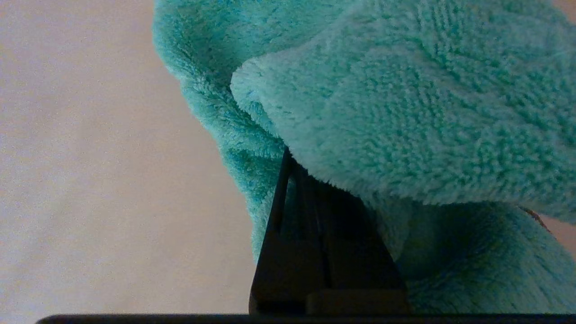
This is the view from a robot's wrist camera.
<question>What's the depth of the bare tabletop at x=89, y=158 in this frame? A rough figure will do.</question>
<answer>13 cm</answer>
<question>What is the depth value of the spot at pixel x=25, y=211? A rough figure will do.</question>
<answer>13 cm</answer>
<question>Straight-line distance, the spot at pixel x=154, y=132 to the bare tabletop at x=89, y=158? A rough figure will do.</question>
<answer>3 cm</answer>
<question>Estimate depth: the spot at pixel x=131, y=206. A rough figure will do.</question>
<answer>13 cm</answer>
